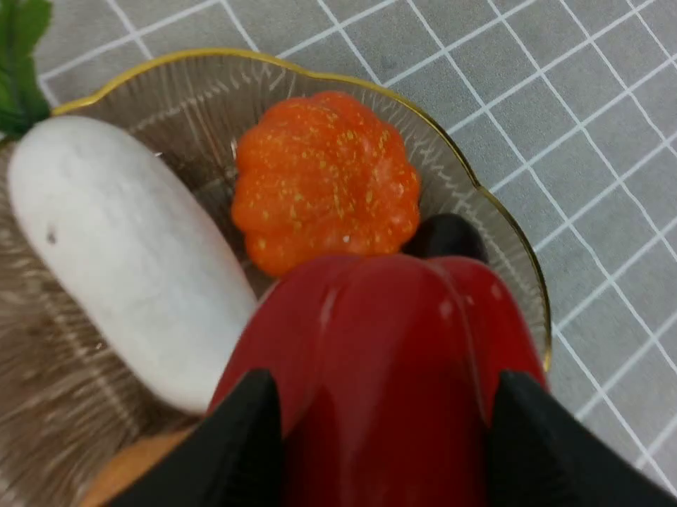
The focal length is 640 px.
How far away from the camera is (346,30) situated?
14.07 inches

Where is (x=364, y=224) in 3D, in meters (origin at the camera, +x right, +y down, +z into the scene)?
(0.010, -0.011, 0.245)

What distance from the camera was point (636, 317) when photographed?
0.359 m

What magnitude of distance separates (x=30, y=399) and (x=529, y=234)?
0.836 feet

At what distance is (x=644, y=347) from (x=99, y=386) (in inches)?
11.26

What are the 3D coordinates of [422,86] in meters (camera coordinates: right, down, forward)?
(0.048, -0.095, 0.361)

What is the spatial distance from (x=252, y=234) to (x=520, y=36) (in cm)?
25.7

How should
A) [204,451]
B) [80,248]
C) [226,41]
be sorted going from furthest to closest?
[226,41] → [80,248] → [204,451]

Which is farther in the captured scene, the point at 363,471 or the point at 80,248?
the point at 80,248

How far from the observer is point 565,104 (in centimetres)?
39.5

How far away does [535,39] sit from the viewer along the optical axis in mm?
406

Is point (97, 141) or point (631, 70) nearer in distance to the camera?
point (97, 141)

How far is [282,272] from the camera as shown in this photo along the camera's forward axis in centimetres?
23.8

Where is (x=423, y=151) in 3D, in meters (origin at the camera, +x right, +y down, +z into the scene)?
(0.041, -0.049, 0.304)

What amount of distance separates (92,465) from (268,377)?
17.2 centimetres

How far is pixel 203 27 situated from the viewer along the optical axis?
0.328 m

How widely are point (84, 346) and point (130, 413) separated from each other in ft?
0.105

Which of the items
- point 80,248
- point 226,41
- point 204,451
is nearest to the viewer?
point 204,451

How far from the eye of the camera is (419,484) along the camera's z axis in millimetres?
102

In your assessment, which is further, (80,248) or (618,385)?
(618,385)

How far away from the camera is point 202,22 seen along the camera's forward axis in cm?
32.9

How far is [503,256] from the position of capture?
297mm

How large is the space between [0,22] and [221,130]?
0.288 feet
